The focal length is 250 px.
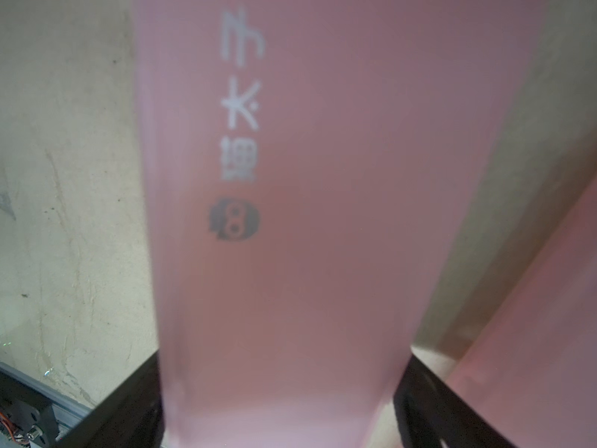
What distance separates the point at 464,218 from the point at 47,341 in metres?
0.290

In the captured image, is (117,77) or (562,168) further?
(117,77)

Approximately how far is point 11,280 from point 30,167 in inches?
4.08

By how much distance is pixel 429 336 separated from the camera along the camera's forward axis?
0.341ft

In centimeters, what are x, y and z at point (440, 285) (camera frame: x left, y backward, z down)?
(-5.2, -9.6, 2.1)

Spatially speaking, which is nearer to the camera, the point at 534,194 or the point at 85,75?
the point at 534,194

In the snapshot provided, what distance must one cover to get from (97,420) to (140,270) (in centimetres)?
8.6

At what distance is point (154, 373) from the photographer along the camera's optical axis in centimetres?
7.8

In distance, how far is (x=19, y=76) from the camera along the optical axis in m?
0.108

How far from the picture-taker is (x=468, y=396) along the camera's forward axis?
4.07 inches

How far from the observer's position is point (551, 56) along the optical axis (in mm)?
68

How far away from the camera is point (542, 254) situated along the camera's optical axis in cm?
8.4

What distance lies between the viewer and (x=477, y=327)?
9.8cm

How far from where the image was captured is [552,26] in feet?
0.217

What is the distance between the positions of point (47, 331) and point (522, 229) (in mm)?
294

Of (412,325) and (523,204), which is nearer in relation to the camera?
(523,204)

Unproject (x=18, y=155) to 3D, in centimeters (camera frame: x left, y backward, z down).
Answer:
(15.2, -12.6, -3.5)
